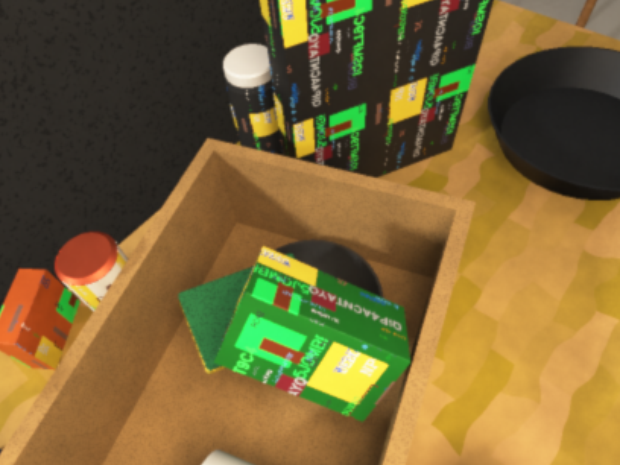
<question>please estimate depth for the pan @ 605,122
[centimeters]</question>
<answer>61.2 cm</answer>
<question>How far off is the point at 508,379 from whoever took this picture, in centimeters?</question>
<answer>43.4 cm</answer>
<question>Which one is farther, camera-wise: the box @ 376,29 or the point at 240,125?</question>
<answer>the point at 240,125</answer>
<question>Note to self: check how much farther the point at 366,249 is from the camera than the point at 300,286. [centimeters]</question>
<answer>15.8 cm</answer>
<question>What's the camera depth reading for the point at 146,22, in centimeters?</question>
<answer>82.0 cm</answer>
<question>Distance from camera: which is greater, the point at 73,321 or the point at 614,66?</question>
<answer>the point at 614,66</answer>
